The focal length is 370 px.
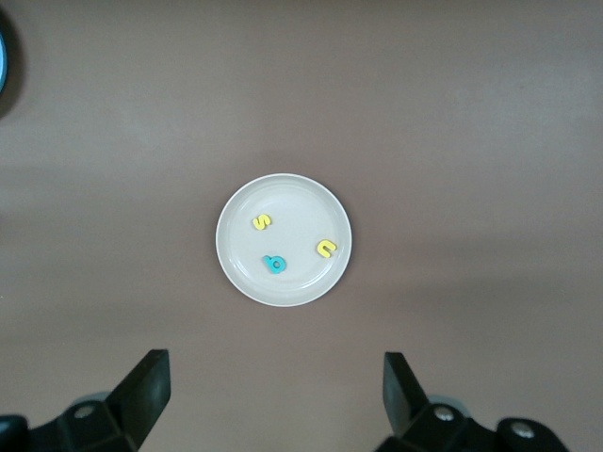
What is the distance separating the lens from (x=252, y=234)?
1.806 feet

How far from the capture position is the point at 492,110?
0.523 metres

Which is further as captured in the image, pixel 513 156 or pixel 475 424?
pixel 513 156

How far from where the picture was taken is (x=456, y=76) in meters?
0.517

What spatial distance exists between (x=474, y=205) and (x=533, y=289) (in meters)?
0.165

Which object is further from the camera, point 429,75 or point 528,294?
point 528,294

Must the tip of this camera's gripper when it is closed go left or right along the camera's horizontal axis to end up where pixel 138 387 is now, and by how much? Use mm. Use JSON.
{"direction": "left", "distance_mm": 45}

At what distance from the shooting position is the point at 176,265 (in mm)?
567

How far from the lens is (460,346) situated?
577 millimetres

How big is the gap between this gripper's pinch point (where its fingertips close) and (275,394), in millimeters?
484

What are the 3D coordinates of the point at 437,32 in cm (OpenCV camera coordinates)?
(18.8, -27.5, 50.9)

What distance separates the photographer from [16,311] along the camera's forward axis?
1.914ft

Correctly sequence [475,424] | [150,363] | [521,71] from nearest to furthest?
[475,424] → [150,363] → [521,71]

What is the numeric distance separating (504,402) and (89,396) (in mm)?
686

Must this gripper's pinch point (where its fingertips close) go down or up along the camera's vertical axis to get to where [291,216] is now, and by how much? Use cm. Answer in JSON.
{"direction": "up", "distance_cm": 7.7}

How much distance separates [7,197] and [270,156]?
1.354ft

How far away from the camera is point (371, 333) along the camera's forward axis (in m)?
0.577

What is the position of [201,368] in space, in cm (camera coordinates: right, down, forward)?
(-16.8, 23.1, 59.3)

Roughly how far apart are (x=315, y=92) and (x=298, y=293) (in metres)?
0.298

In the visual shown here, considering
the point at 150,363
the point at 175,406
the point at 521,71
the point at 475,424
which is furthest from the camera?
the point at 175,406

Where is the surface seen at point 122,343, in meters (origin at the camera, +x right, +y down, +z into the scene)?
(-0.294, 0.188, 0.589)

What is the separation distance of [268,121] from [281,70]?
0.073 metres

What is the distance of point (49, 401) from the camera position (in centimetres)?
60.7

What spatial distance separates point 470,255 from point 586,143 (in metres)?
0.231

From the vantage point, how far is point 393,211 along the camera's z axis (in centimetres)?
54.8

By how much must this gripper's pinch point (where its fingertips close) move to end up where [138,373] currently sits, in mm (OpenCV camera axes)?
(-48, -8, -36)
